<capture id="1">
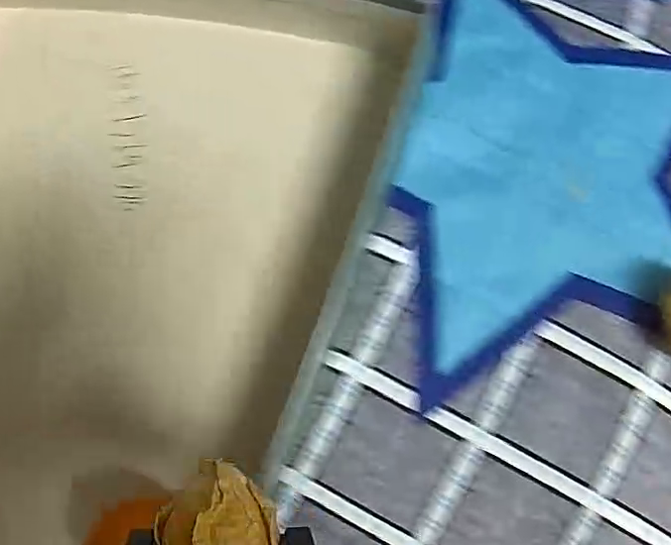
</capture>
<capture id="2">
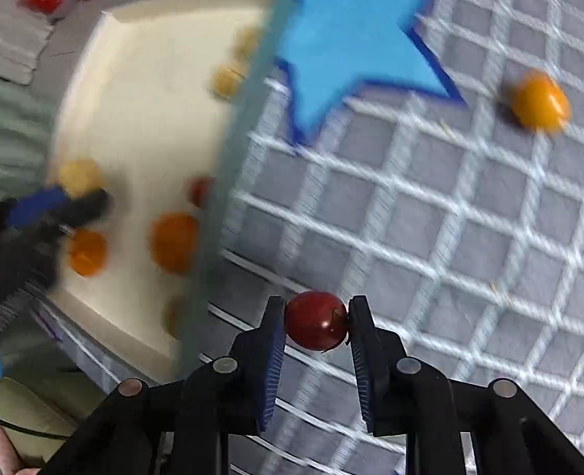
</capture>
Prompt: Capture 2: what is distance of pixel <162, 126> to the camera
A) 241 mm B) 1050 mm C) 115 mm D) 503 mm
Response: A

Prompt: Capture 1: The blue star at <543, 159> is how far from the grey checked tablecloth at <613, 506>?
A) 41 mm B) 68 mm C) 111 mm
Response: C

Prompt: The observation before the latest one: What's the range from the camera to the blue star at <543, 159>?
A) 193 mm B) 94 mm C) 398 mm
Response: A

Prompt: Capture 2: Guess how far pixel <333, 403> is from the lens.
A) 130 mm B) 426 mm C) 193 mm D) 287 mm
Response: C

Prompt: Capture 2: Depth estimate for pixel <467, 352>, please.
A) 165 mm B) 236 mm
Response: A

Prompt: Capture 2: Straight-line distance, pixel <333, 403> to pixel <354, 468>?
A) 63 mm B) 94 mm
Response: A

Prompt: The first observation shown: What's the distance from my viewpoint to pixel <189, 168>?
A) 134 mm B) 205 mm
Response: B

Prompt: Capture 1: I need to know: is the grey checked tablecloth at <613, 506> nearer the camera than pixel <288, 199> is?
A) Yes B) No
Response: A

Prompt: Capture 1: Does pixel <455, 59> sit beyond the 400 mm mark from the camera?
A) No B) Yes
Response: A

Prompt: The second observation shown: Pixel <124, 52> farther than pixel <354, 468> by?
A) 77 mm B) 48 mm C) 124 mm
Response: A

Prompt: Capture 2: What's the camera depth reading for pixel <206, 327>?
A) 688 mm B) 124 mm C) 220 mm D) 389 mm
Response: C

